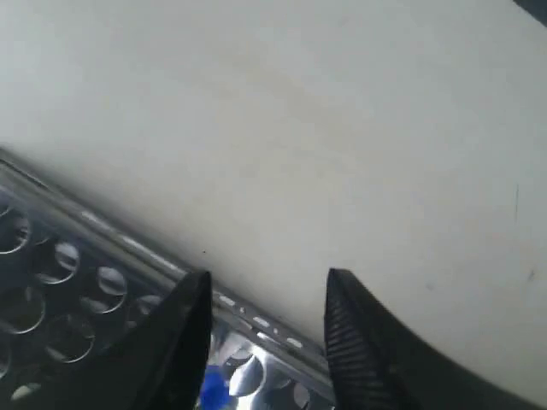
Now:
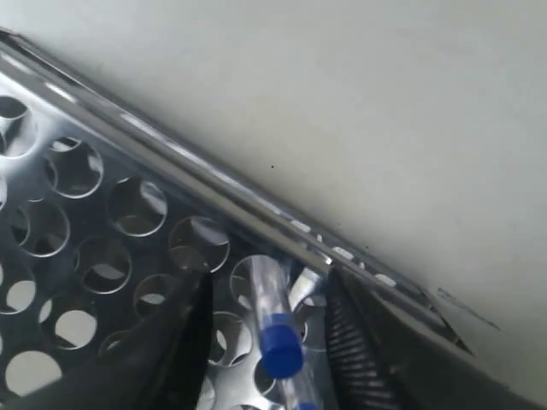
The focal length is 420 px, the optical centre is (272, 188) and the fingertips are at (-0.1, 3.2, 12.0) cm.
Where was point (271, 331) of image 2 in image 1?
[207, 377]
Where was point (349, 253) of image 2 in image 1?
[265, 322]
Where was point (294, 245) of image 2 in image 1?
[223, 315]
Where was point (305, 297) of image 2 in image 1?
[231, 354]
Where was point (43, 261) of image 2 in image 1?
[20, 337]
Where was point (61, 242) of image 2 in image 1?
[37, 319]
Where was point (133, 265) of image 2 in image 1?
[95, 338]
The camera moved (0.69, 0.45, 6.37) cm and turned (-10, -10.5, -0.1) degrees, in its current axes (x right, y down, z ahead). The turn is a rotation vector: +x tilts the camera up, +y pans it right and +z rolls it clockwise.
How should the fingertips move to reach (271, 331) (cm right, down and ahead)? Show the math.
Match in image 1: (207, 377)
Lens distortion: small
Corrected for the turn = (207, 377) rotated by (10, 10.5, 0.1) degrees = (286, 293)
Shift in y = 293 − 331 = -38 px
Pixels from centre = 293 − 188 = 105 px
Depth = (focal length × move down − pixels from centre × move ahead) ÷ shift = (420 × 0.45 − 105 × 6.37) ÷ (-38) = (189 − 668.85) ÷ (-38) = -479.85 ÷ (-38) = 12.6 cm
Right of the camera = (x − centre x) × depth ÷ focal length = (271 − 272) × 12.6 ÷ 420 = 0.0 cm
Down from the camera = (y − centre y) × depth ÷ focal length = (331 − 188) × 12.6 ÷ 420 = 4.3 cm
Offset = (right, down, depth) − fingertips = (0.0, 4.3, 12.6) − (-0.1, 3.2, 12.0) = (0.1, 1.1, 0.6) cm
Is that point where the fingertips would close? maybe
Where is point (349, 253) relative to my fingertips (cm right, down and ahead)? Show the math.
Match in image 1: (265, 322)
Lens distortion: small
Corrected for the turn = (265, 322) rotated by (10, 10.5, 0.1) degrees = (341, 246)
Shift in x = 341 − 349 = -8 px, too small to triangulate
Estimated depth ≈ 22.4 cm
Right of the camera = (x − centre x) × depth ÷ focal length = (349 − 272) × 22.4 ÷ 420 = 4.1 cm
Down from the camera = (y − centre y) × depth ÷ focal length = (253 − 188) × 22.4 ÷ 420 = 3.5 cm
Offset = (right, down, depth) − fingertips = (4.1, 3.5, 22.4) − (-0.1, 3.2, 12.0) = (4.2, 0.3, 10.4) cm
Is that point where the fingertips would close? no
